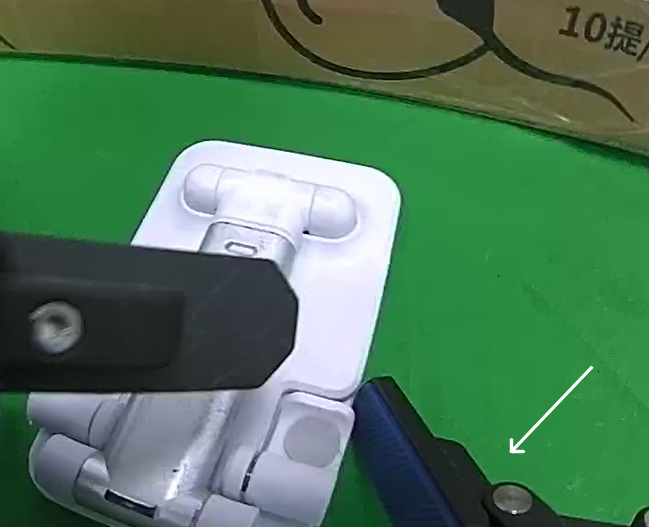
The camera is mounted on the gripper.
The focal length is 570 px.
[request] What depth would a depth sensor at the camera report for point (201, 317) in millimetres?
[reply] 70 millimeters
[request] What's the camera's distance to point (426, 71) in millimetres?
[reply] 167 millimeters
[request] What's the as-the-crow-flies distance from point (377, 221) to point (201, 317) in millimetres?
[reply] 72 millimeters
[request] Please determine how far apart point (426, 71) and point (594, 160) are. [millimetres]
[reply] 66 millimeters
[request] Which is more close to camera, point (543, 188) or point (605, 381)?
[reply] Point (605, 381)
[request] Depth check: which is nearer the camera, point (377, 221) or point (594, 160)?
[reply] Point (377, 221)
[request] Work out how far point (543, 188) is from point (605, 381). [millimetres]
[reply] 62 millimeters
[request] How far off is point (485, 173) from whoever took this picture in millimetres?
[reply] 168 millimeters
